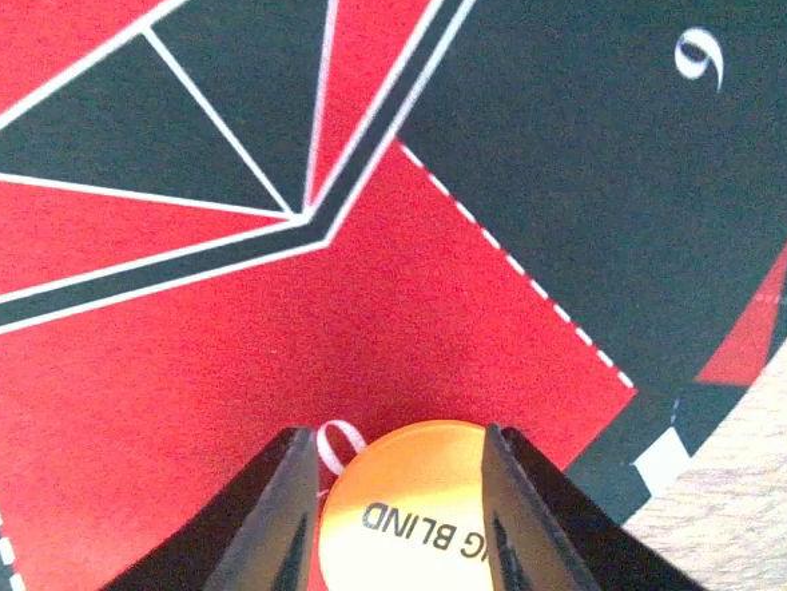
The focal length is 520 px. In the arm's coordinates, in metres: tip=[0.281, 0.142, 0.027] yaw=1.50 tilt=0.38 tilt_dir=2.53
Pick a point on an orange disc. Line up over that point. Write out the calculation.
Orange disc: at (402, 524)
Spot straight below the gripper: (391, 440)
Gap right in the picture ≈ 0.002 m
Gap up in the picture ≈ -0.018 m
Picture right, in the arm's axes = (cos(yaw), sin(yaw)) = (cos(1.50), sin(1.50)) = (0.071, 0.997)
Picture up, in the arm's axes = (-sin(yaw), cos(yaw)) = (-0.997, 0.071)
Move = gap right × picture right + gap up × picture up = 0.002 × (0.071, 0.997) + (-0.018) × (-0.997, 0.071) = (0.018, 0.001) m
Goal = tip + move = (0.281, 0.142) + (0.018, 0.001) = (0.299, 0.143) m
Length of the move = √(0.018² + 0.001²) = 0.018 m
Lined up to begin with (within 0.02 m)? 0.018 < 0.02, so yes
